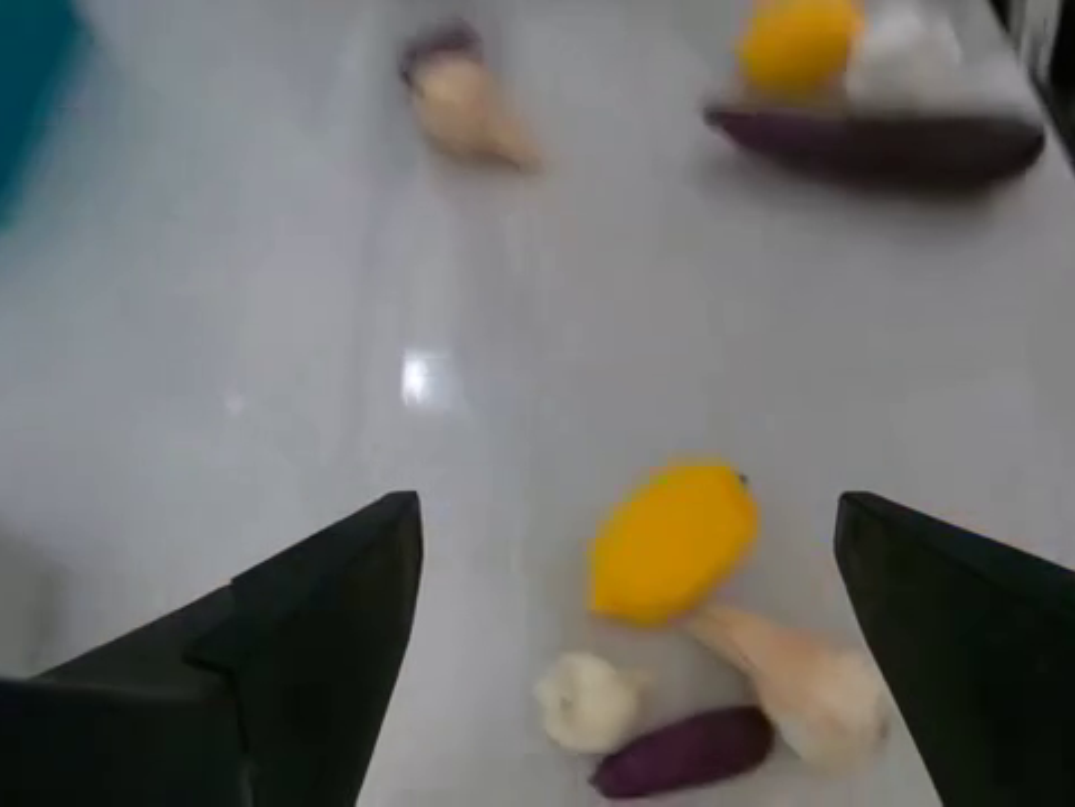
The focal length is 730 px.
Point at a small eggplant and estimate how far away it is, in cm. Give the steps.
Position in the image: (684, 754)
Opposite edges: (593, 776), (773, 731)
Apparent size = sqrt((773 - 593)^2 + (776 - 731)^2) = 186 px
True size: about 6.0 cm
Distance from the camera = focal length * true size / apparent size = 730 * 6.0 / 186 = 23.5 cm
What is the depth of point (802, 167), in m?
0.370
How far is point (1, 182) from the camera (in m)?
0.334
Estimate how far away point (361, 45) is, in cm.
40.0
